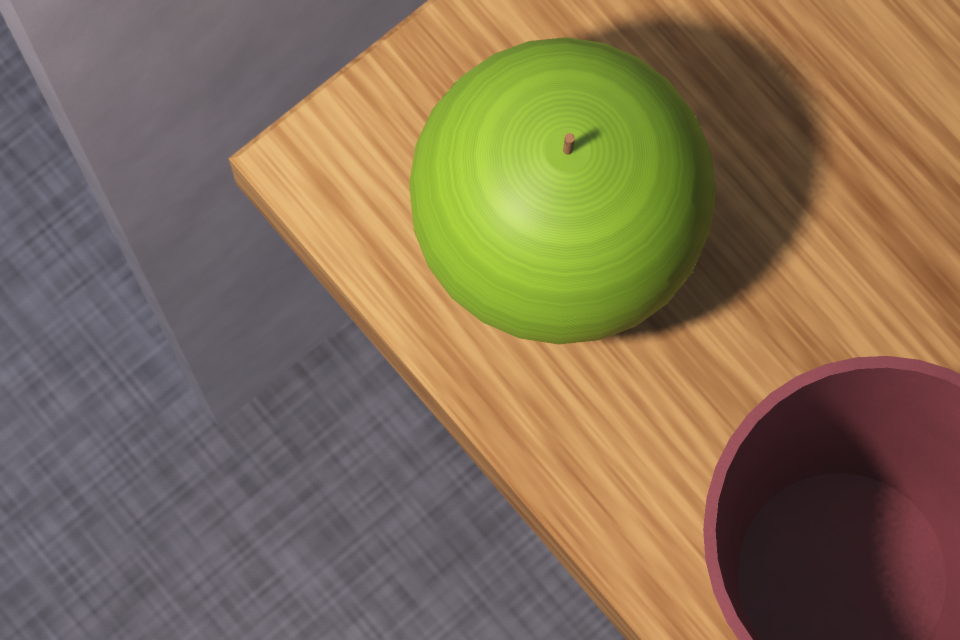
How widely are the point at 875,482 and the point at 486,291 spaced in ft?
0.410

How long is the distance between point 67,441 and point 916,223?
901mm

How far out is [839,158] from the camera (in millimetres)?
714

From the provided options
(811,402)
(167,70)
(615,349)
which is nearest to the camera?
(811,402)

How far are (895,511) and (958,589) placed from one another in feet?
0.093

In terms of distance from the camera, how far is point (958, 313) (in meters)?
0.704

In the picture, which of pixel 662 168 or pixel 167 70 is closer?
pixel 662 168

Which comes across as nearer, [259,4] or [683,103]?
[683,103]

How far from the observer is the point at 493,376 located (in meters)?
0.698

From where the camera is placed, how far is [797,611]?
68.0cm

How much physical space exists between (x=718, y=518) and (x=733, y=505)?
0.029 m

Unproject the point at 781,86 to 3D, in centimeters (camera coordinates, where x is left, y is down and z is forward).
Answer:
(-8.6, -6.7, 71.9)

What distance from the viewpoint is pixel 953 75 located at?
0.720 meters

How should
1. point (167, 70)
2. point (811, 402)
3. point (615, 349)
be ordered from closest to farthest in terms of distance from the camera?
point (811, 402) → point (615, 349) → point (167, 70)

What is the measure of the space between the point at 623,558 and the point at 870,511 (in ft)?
0.225

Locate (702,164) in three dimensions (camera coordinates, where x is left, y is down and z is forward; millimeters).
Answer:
(-58, -40, 654)

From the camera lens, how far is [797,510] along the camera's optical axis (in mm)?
686

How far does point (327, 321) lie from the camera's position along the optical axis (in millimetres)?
1504

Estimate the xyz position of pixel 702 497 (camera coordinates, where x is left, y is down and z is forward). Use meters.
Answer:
(-0.061, 0.049, 0.691)

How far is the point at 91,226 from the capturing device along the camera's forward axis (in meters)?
1.554

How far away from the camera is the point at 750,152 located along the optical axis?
71.4cm

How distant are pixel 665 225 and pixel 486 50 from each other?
0.105 m

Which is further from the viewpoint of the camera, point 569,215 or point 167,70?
point 167,70
